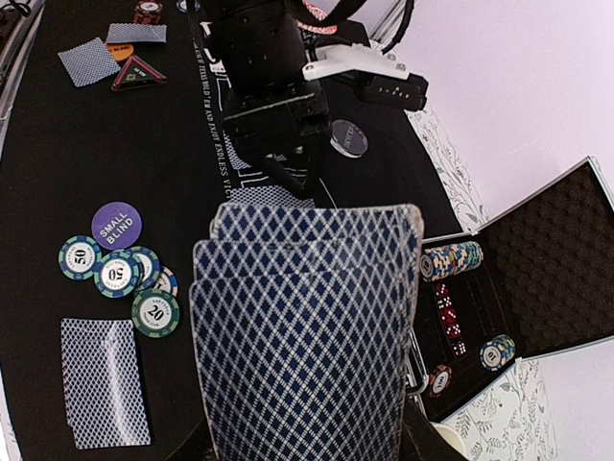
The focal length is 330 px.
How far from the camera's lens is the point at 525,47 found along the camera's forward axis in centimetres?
41.5

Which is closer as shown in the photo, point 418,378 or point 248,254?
point 248,254

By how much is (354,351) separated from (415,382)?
0.258 m

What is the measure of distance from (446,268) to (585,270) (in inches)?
7.09

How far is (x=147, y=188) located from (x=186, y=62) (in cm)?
19.9

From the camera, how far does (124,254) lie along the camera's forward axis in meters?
0.239

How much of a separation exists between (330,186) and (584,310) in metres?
0.354

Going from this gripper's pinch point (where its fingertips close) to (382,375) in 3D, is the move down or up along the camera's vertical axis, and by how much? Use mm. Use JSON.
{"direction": "up", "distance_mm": 20}

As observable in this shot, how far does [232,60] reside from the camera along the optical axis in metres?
0.181

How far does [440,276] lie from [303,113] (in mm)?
265

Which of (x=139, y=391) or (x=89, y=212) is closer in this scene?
(x=139, y=391)

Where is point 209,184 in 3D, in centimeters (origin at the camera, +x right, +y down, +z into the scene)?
(-9.8, -4.3, 31.2)

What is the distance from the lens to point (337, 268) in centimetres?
6.9

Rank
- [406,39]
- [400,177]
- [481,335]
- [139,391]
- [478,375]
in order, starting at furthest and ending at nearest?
1. [406,39]
2. [400,177]
3. [481,335]
4. [478,375]
5. [139,391]

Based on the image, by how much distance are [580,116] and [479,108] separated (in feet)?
0.652

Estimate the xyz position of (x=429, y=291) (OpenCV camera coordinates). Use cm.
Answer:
(14.2, 7.4, 36.3)

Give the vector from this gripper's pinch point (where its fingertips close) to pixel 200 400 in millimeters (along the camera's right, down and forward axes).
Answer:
(-87, 84, 131)

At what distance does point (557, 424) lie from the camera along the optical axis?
39.3cm

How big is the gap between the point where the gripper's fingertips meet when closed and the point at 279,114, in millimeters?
152

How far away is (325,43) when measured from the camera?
0.214 meters

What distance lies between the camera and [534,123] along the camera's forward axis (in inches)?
17.07

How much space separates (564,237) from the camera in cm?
31.2

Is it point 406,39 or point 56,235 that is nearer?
point 56,235

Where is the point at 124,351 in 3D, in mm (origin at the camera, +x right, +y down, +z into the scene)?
(-142, 94, 212)

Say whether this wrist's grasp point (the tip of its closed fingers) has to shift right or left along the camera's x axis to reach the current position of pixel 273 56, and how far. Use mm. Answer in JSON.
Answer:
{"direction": "left", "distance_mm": 23}

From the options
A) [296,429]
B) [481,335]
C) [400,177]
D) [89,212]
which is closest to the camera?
[296,429]

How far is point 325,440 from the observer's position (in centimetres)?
6.2
